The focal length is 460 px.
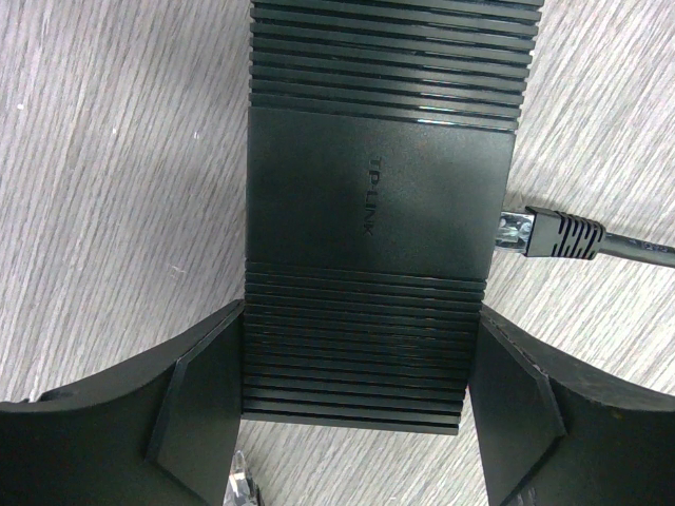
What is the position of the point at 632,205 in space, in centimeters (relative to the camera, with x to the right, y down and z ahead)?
(9.7, -1.6, 14.3)

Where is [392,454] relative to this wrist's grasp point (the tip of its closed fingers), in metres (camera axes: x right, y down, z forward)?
(0.016, 0.060, 0.027)

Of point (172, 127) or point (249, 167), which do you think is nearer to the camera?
point (249, 167)

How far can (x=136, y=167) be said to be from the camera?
13.9cm

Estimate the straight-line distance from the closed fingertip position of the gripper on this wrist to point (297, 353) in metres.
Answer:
0.028

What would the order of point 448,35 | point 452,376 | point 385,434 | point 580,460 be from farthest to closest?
point 385,434, point 452,376, point 448,35, point 580,460

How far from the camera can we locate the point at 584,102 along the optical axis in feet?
0.435

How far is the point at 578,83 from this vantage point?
13.1 cm

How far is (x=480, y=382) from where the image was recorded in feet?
0.403

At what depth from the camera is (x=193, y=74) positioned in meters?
0.131

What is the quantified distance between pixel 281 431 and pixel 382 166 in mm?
112

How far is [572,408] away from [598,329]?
0.106 m

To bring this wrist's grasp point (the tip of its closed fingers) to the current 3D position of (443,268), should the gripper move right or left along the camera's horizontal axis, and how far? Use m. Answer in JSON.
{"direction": "right", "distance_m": 0.022}

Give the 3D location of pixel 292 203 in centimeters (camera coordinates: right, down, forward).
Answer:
(-1.1, -1.2, 11.5)

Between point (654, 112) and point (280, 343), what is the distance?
0.132 metres

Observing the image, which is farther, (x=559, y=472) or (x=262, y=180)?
(x=262, y=180)

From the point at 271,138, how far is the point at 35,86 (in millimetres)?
75

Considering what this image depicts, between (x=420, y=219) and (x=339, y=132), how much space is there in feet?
0.097

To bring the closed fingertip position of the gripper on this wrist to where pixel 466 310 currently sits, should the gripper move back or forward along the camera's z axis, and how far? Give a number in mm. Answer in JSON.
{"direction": "back", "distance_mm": 27}

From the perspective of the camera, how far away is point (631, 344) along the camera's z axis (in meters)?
0.161

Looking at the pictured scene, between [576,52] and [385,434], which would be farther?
[385,434]

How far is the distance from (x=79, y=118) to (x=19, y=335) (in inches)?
3.07

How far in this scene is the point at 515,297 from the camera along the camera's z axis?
154mm

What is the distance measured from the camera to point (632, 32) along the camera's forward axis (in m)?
0.126

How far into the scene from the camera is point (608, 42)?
127 millimetres

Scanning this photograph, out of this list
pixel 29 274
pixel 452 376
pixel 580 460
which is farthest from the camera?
pixel 29 274

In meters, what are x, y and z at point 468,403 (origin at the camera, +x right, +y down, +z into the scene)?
(0.049, 0.056, 0.166)
